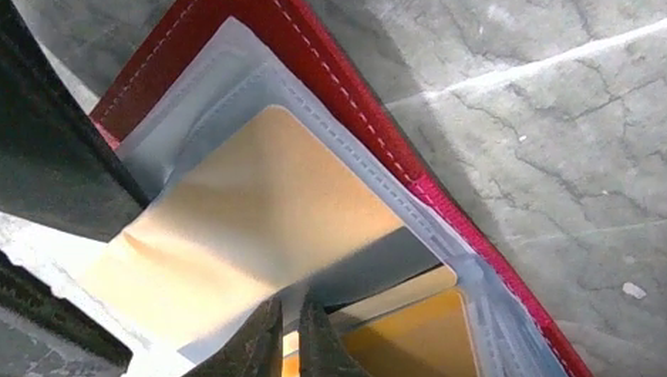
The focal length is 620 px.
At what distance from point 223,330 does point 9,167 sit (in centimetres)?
6.7

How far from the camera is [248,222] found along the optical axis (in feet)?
0.451

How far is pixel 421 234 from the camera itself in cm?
12.9

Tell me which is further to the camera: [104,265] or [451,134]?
[104,265]

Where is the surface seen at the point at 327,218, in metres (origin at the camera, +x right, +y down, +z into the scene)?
(-0.001, 0.007, 0.133)

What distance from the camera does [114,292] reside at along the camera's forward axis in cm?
15.9

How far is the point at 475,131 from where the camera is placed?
122 millimetres

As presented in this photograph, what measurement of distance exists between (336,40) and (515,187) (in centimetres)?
4.6

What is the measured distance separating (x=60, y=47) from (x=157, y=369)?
0.352 feet

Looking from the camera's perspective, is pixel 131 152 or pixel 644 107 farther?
pixel 131 152

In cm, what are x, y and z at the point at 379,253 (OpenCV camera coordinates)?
(1.0, 1.4, 13.4)

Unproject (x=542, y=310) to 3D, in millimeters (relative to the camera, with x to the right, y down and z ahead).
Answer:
(45, 26, 132)

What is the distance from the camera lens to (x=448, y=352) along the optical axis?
12.2 centimetres

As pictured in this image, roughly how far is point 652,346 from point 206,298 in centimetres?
10.1

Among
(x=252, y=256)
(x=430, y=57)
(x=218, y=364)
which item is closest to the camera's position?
(x=218, y=364)

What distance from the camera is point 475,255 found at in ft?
0.423

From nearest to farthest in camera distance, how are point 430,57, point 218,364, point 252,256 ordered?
point 218,364
point 430,57
point 252,256

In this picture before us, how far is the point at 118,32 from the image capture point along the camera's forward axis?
0.485ft

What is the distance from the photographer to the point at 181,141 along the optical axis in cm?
13.2

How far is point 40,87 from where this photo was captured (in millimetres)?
114

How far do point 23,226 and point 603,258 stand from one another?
0.174 meters

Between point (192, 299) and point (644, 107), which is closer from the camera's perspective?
point (644, 107)

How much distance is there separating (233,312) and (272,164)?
0.150ft
